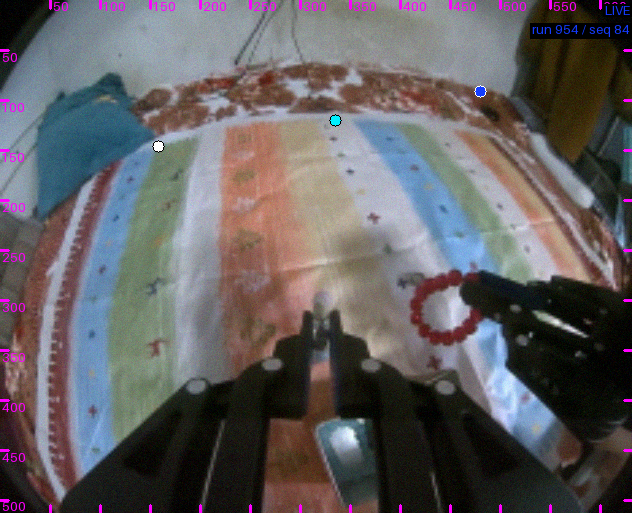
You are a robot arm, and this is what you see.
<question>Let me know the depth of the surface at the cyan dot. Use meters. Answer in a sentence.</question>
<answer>The image puts the surface at the cyan dot at a depth of 0.535 m.</answer>
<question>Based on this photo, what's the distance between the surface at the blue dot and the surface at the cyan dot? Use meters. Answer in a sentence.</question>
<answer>The segment joining the surface at the blue dot and the surface at the cyan dot has a length of 0.842 m.</answer>
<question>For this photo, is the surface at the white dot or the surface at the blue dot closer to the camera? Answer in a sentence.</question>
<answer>Of the surface at the white dot and the surface at the blue dot, the camera is closer to the surface at the white dot.</answer>
